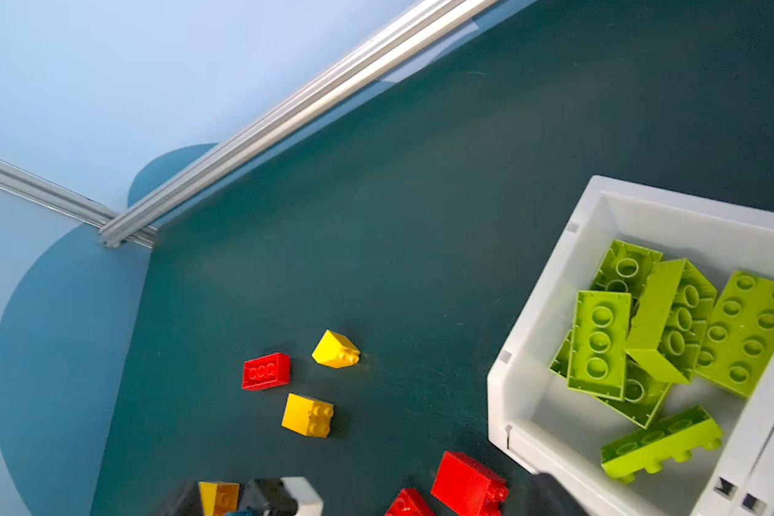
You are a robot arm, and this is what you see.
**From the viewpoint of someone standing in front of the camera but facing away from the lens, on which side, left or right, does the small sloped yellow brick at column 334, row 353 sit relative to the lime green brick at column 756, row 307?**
Left

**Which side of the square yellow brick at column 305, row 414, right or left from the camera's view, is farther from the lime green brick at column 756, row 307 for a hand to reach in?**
Left

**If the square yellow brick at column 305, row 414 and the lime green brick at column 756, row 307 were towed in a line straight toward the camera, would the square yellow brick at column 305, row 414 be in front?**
No

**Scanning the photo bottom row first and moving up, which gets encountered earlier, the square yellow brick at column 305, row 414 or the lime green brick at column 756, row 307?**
The square yellow brick

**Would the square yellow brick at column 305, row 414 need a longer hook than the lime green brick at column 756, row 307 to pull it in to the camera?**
Yes

